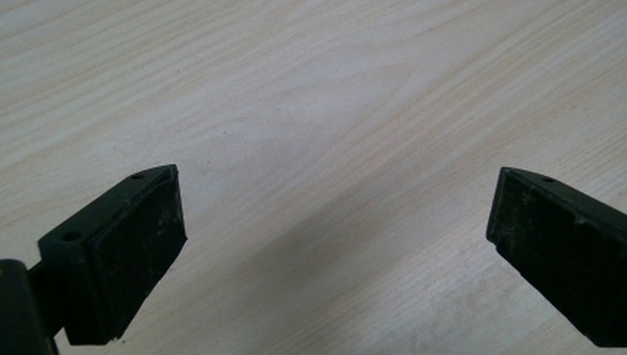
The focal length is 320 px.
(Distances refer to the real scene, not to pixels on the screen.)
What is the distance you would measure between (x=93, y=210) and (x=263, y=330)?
93 millimetres

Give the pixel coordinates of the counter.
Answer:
(311, 89)

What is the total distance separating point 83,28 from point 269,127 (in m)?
0.11

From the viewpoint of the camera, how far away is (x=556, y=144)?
0.16 meters

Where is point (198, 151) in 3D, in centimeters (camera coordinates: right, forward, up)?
(-5.4, 15.2, 1.2)

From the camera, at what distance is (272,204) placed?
5.82 inches

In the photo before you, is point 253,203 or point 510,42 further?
point 510,42

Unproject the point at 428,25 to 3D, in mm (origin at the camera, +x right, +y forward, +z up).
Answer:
(61, 169, 80)

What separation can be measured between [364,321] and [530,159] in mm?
112

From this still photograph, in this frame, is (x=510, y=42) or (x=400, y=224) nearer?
(x=400, y=224)

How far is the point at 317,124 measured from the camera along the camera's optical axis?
0.512 ft

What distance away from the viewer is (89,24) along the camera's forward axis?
0.534 feet

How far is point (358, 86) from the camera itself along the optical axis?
0.528 feet

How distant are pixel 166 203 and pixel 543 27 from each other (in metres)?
0.20

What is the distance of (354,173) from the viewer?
15.2 cm

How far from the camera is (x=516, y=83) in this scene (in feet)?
0.54

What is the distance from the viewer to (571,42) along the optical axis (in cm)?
17.0
